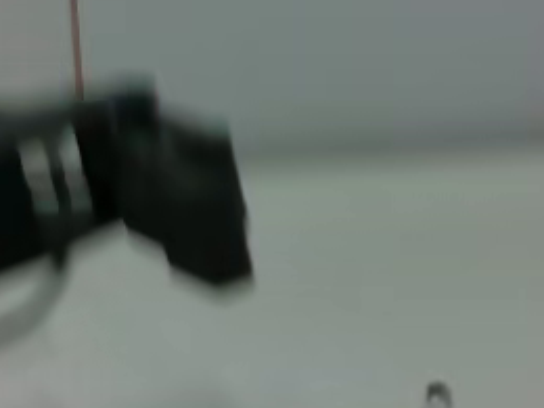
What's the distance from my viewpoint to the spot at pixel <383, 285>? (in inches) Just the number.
25.7
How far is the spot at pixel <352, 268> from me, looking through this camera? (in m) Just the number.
0.667
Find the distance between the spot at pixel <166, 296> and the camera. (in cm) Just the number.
63.4
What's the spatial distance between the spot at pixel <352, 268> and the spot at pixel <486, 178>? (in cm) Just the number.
14.0
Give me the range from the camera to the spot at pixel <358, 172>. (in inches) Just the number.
30.1
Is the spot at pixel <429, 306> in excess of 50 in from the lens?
no
